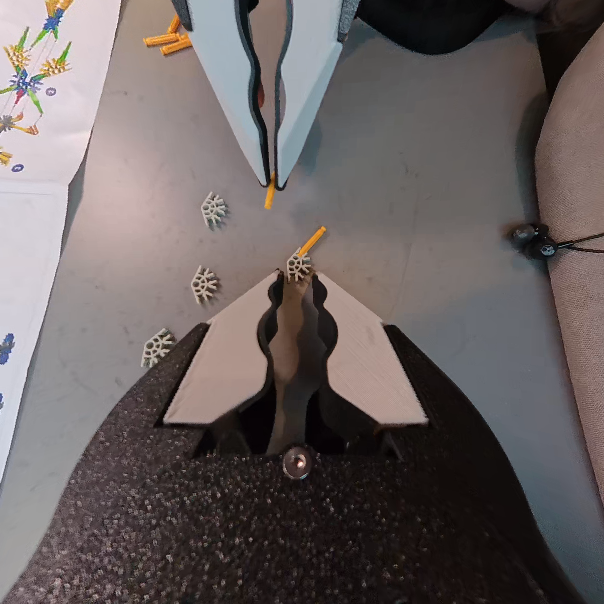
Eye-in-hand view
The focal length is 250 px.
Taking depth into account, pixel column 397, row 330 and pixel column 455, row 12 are 0.25m apart.
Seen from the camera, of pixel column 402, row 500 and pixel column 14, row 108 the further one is pixel column 14, row 108.
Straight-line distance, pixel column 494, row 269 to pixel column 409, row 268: 0.06m.
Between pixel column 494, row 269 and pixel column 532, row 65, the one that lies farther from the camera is pixel column 532, row 65.
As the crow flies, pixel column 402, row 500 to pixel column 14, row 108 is 0.29m.
